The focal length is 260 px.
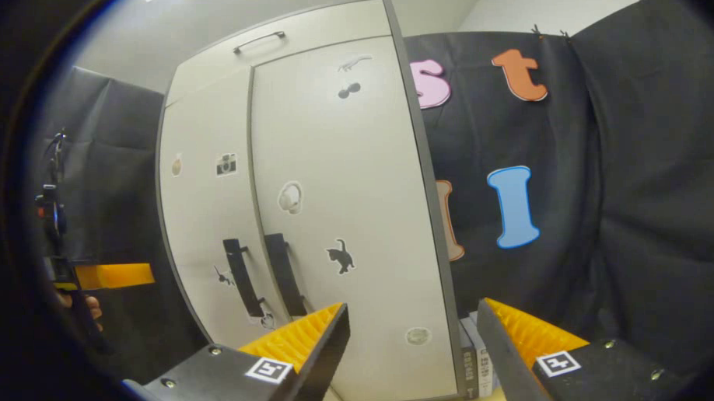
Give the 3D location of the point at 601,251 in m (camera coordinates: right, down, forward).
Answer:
(0.919, 0.229, 0.596)

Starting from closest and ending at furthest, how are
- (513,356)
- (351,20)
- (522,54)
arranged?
1. (513,356)
2. (351,20)
3. (522,54)

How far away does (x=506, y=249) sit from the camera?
0.744 meters

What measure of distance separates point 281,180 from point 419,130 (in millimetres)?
227

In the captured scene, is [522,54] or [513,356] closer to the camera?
[513,356]

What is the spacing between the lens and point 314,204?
0.373 m

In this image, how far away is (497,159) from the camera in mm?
738

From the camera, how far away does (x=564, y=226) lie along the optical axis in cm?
65.8

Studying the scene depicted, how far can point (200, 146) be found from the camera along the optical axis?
40.0 cm

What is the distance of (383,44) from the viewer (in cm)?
35.7

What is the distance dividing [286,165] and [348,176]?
10.3 centimetres

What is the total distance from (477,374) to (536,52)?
129.0 centimetres

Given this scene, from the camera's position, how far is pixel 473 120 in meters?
0.758

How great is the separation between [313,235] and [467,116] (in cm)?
70.8

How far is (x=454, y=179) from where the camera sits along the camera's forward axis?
791mm

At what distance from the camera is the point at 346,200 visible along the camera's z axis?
14.34 inches

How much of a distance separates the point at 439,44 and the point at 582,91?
622 mm

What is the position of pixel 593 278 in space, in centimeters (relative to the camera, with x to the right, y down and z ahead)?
(93.2, 37.2, 62.3)

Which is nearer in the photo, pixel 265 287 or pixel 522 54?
pixel 265 287

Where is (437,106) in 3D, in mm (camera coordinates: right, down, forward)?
(272, -385, 798)

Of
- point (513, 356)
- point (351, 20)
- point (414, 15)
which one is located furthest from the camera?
point (414, 15)

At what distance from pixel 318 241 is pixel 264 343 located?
0.910 feet

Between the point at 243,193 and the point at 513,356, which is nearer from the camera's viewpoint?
the point at 513,356
